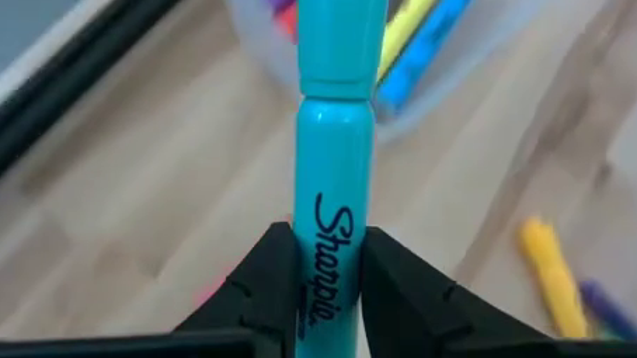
Taking depth into account, point (291, 333) and the teal marker at pixel (333, 121) are 1.5in apart.
Relative to the camera, the teal marker at pixel (333, 121) sits at a depth of 3.3in.
Checking point (291, 333) against point (34, 226), the farther from the camera turns out to be point (34, 226).
The distance between the camera and point (407, 21) comes out to 10.6in.
In camera coordinates, point (380, 145) has a depth of 10.6in.
Point (567, 257) sits 11.1in from the camera.
